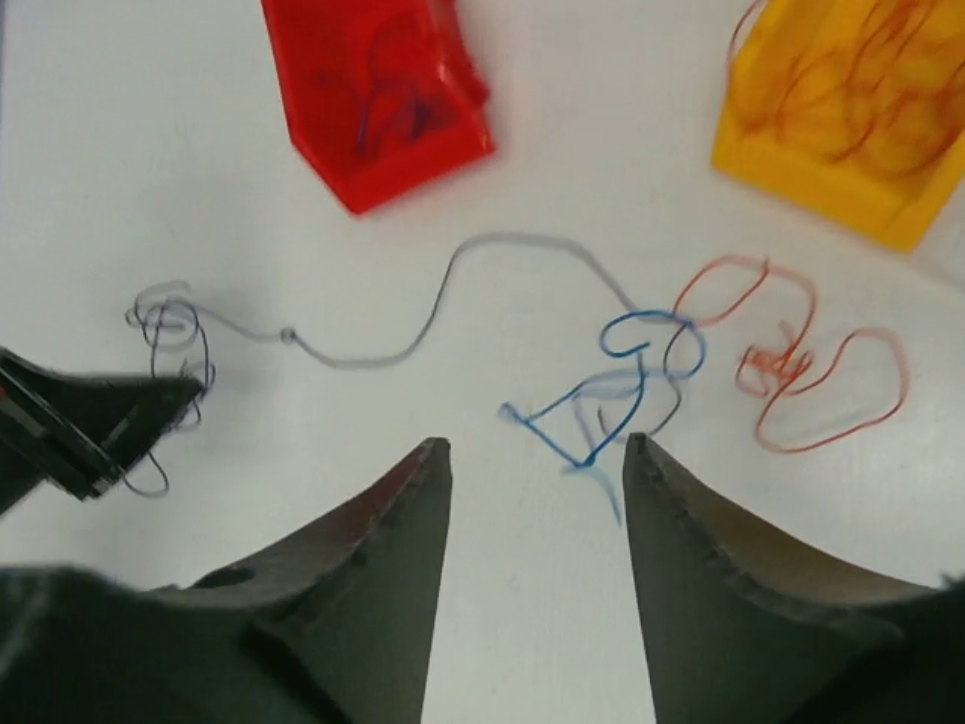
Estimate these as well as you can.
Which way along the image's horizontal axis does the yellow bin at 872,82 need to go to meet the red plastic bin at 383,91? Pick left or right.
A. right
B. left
B
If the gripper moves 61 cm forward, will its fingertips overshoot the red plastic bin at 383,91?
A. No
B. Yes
B
